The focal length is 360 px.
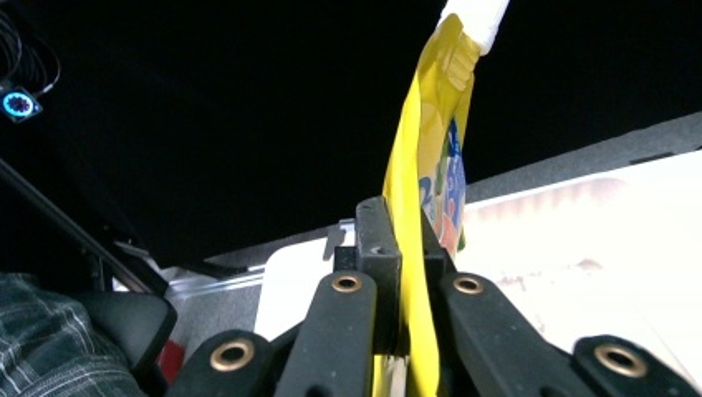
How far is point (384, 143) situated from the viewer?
95.8 centimetres

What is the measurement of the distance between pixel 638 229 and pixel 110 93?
3.552 feet

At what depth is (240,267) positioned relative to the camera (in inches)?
52.91

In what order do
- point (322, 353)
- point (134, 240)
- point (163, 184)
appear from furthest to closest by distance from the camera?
point (134, 240)
point (163, 184)
point (322, 353)

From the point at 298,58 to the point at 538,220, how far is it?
686 mm

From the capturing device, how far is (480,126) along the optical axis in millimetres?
907

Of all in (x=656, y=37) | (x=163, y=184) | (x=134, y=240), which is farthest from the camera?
(x=134, y=240)

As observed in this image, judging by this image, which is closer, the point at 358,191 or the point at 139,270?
the point at 358,191

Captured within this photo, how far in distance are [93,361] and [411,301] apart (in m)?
0.312

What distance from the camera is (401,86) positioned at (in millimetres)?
860

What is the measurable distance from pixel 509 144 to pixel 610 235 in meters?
0.697

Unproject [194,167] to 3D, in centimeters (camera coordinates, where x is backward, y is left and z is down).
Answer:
(-101.6, 43.9, -9.0)

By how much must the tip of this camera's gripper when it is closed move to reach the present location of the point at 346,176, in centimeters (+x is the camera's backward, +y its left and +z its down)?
(-91.4, 1.6, -7.5)

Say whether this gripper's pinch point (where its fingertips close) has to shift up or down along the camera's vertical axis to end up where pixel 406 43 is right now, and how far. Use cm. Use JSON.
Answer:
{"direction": "up", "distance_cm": 35.6}

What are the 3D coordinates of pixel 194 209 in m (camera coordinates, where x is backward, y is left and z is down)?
(-1.103, 0.477, 0.029)

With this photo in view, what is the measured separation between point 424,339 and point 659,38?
1.027m

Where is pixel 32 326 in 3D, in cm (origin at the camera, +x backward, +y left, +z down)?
(-29.4, 26.1, 10.5)

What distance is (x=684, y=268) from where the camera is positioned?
24.0cm

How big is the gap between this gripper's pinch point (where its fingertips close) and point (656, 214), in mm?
249

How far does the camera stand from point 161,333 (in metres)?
0.349

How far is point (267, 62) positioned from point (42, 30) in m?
0.531

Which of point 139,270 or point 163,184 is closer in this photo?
point 163,184

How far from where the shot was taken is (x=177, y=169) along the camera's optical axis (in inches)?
40.29

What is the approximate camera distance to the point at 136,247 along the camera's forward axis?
1.236 meters

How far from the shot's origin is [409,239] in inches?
3.14

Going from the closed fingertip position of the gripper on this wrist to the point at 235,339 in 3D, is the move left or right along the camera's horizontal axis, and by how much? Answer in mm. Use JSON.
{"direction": "left", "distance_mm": 28}
